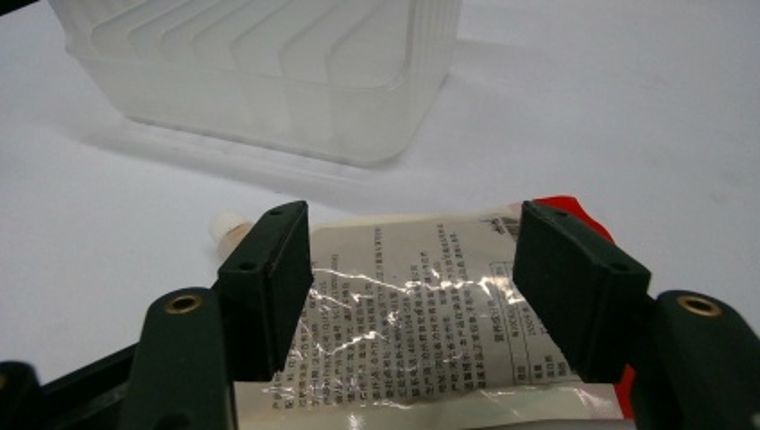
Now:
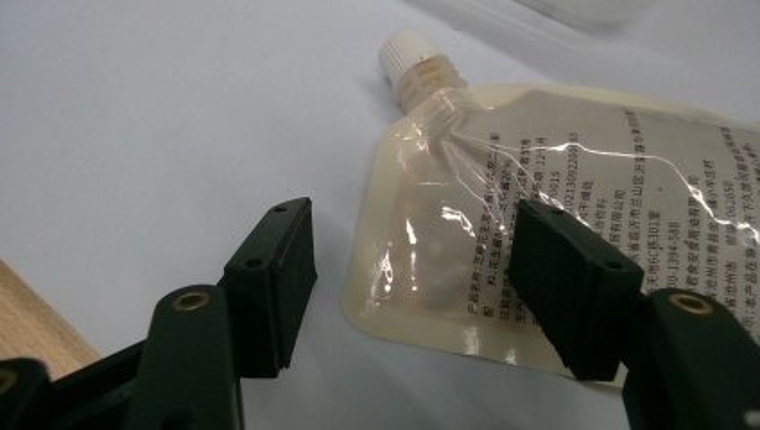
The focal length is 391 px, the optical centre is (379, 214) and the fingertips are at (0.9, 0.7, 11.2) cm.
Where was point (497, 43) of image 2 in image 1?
[307, 195]
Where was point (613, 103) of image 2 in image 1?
[376, 222]
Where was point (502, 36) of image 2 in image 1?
[311, 189]
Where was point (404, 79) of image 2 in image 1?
[223, 245]
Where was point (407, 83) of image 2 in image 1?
[225, 247]
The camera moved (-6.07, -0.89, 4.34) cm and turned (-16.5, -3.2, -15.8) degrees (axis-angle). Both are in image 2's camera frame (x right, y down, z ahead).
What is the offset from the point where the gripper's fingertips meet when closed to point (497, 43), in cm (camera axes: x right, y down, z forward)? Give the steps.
Match in image 1: (307, 195)
Lens distortion: small
With the camera's turn undone = (307, 195) rotated by (16.5, 3.2, 15.8) degrees = (350, 62)
Disparity in x = 350 - 497 = -147 px
Pixels from centre = 350 - 379 = -29 px
Depth = (focal length · move right - pixels from centre · move ahead) / disparity = (391 · (-6.07) - (-29) · 4.34) / (-147) = (-2373.37 - (-125.86)) / (-147) = -2247.51 / (-147) = 15.3 cm
Right of the camera = (x - centre x) · depth / focal length = (497 - 379) · 15.3 / 391 = 4.6 cm
Down from the camera = (y - centre y) · depth / focal length = (43 - 214) · 15.3 / 391 = -6.7 cm
From the fingertips = (right, down, depth) - fingertips = (4.6, -6.7, 15.3) - (0.9, 0.7, 11.2) = (3.7, -7.4, 4.1) cm
Between the fingers? no
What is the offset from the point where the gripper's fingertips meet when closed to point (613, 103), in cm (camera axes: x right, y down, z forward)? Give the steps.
Match in image 1: (376, 222)
Lens distortion: small
With the camera's turn undone = (376, 222) rotated by (16.5, 3.2, 15.8) degrees = (412, 110)
Disparity in x = 412 - 613 = -201 px
Pixels from centre = 412 - 379 = 33 px
Depth = (focal length · move right - pixels from centre · move ahead) / disparity = (391 · (-6.07) - 33 · 4.34) / (-201) = (-2373.37 - 143.22) / (-201) = -2516.59 / (-201) = 12.5 cm
Right of the camera = (x - centre x) · depth / focal length = (613 - 379) · 12.5 / 391 = 7.5 cm
Down from the camera = (y - centre y) · depth / focal length = (103 - 214) · 12.5 / 391 = -3.5 cm
From the fingertips = (right, down, depth) - fingertips = (7.5, -3.5, 12.5) - (0.9, 0.7, 11.2) = (6.6, -4.2, 1.3) cm
Between the fingers? no
